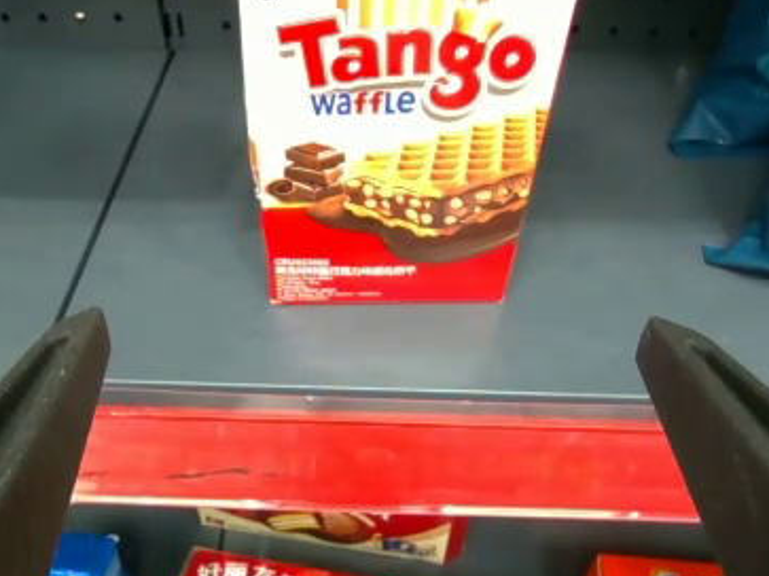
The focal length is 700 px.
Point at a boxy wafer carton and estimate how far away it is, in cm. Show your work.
Position in the image: (395, 132)
Endpoints: (248, 139), (543, 139)
Apparent size = 543 - 248 = 295 px
Actual size: about 9.8 cm
Depth = focal length * actual size / apparent size = 700 * 9.8 / 295 = 23.3 cm
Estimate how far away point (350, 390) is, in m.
0.252
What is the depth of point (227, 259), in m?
0.304
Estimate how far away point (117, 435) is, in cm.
25.5
